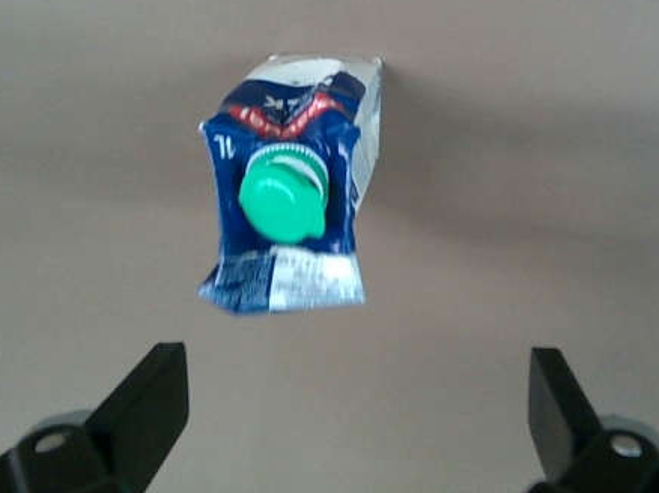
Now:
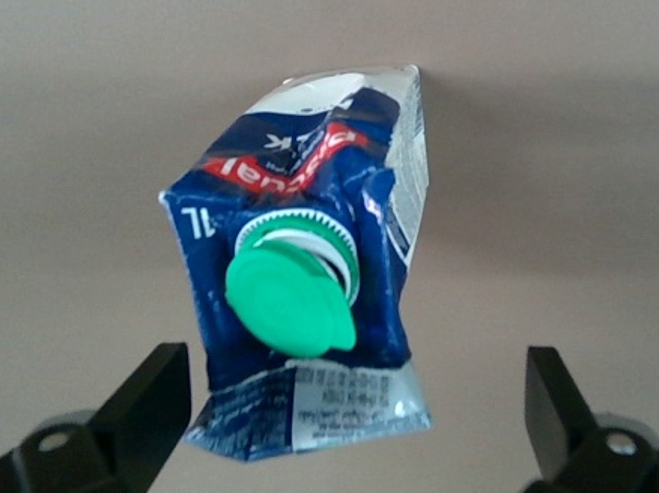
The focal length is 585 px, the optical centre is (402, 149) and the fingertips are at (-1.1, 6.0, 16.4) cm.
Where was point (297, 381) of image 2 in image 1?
[276, 264]
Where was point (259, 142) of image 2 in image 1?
[260, 101]
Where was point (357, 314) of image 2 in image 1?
[326, 216]
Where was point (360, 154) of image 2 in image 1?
[338, 115]
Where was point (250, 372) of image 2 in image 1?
[247, 250]
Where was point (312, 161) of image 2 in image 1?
[302, 117]
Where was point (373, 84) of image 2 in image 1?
[348, 70]
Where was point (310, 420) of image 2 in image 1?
[283, 289]
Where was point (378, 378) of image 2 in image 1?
[333, 264]
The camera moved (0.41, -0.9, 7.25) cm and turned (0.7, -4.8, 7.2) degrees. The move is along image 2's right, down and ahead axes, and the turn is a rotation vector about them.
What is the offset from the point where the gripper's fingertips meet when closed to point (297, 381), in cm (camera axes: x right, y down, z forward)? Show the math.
In image 1: (276, 264)
Lens distortion: small
Without the rotation = (276, 264) rotated by (-0.7, 4.8, -7.2) degrees = (342, 282)
Disparity in y = 282 - 381 = -99 px
Pixels from centre = 282 - 149 = 133 px
Depth = (focal length * move down - pixels from centre * move ahead) / disparity = (585 * (-0.9) - 133 * 7.25) / (-99) = (-526.5 - 964.25) / (-99) = -1490.75 / (-99) = 15.1 cm
Right of the camera = (x - centre x) * depth / focal length = (297 - 402) * 15.1 / 585 = -2.7 cm
Down from the camera = (y - centre y) * depth / focal length = (381 - 149) * 15.1 / 585 = 6.0 cm
Offset = (right, down, depth) - fingertips = (-2.7, 6.0, 15.1) - (-1.1, 6.0, 16.4) = (-1.6, 0.0, -1.3) cm
Between the fingers? yes
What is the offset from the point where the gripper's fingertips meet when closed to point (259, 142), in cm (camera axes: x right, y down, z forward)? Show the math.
In image 1: (260, 101)
Lens distortion: small
Without the rotation = (260, 101) rotated by (-0.7, 4.8, -7.2) degrees = (307, 124)
Disparity in x = 307 - 259 = 48 px
Pixels from centre = 307 - 402 = -95 px
Depth = (focal length * move right - pixels from centre * move ahead) / disparity = (585 * 0.41 - (-95) * 7.25) / 48 = (239.85 - (-688.75)) / 48 = 928.6 / 48 = 19.3 cm
Right of the camera = (x - centre x) * depth / focal length = (259 - 402) * 19.3 / 585 = -4.7 cm
Down from the camera = (y - centre y) * depth / focal length = (142 - 149) * 19.3 / 585 = -0.2 cm
Offset = (right, down, depth) - fingertips = (-4.7, -0.2, 19.3) - (-1.1, 6.0, 16.4) = (-3.6, -6.2, 2.9) cm
Between the fingers? no
